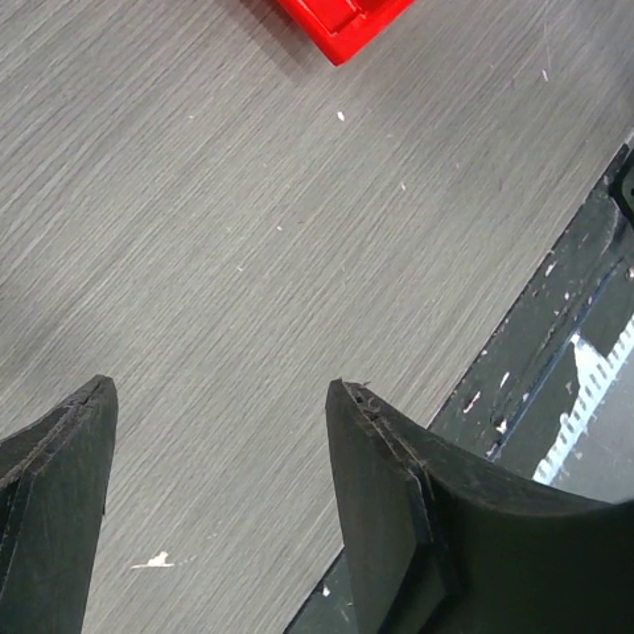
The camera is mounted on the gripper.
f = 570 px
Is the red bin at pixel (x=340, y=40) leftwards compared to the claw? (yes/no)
no
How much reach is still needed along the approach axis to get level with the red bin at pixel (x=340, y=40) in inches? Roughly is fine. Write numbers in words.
nine inches
